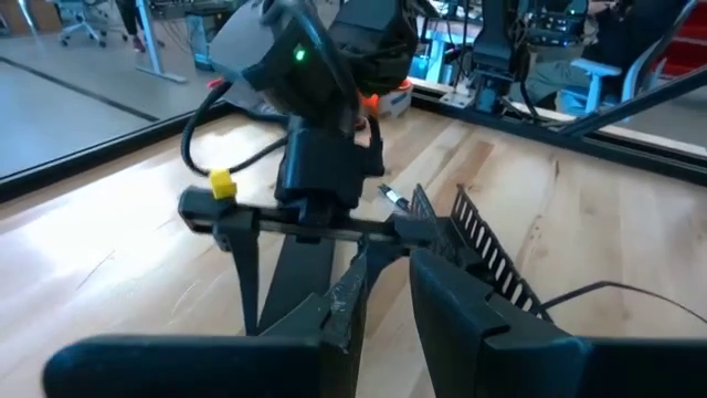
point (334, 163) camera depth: 24 cm
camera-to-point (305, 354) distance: 3 cm
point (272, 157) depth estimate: 50 cm
